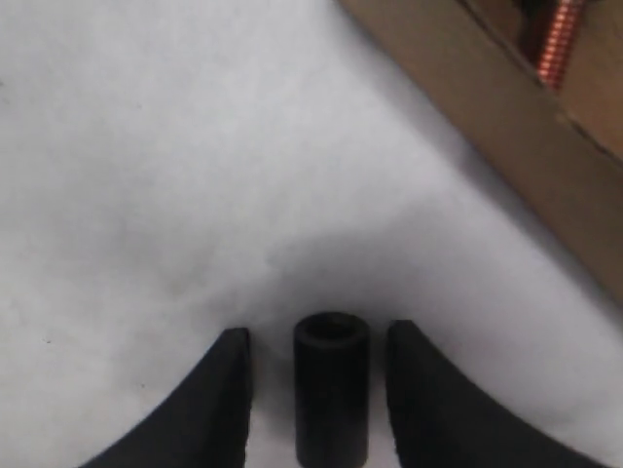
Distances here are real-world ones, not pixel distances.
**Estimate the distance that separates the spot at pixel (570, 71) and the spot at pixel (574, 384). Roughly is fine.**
8 cm

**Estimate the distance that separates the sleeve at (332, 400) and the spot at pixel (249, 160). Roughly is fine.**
6 cm

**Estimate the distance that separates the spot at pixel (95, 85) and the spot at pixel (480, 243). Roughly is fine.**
10 cm

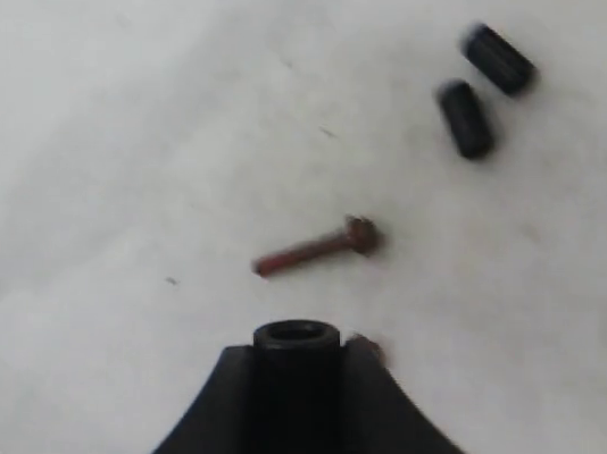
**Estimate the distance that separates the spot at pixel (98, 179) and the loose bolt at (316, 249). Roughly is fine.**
20 cm

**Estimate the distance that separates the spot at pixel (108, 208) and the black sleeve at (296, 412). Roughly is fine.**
32 cm

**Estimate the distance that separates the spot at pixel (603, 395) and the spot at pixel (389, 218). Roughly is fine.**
12 cm

